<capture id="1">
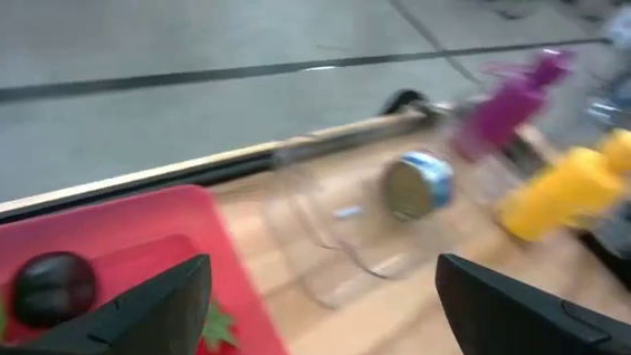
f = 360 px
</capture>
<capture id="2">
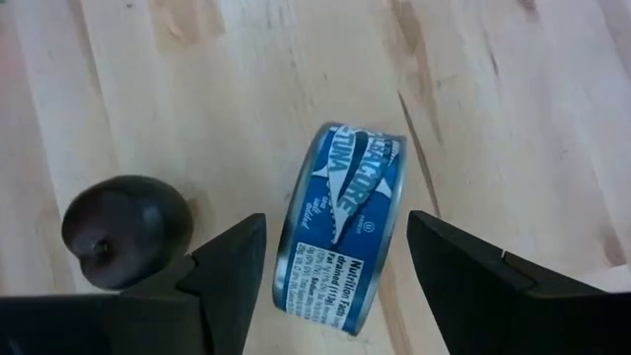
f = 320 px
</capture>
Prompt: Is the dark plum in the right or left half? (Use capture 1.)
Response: Left

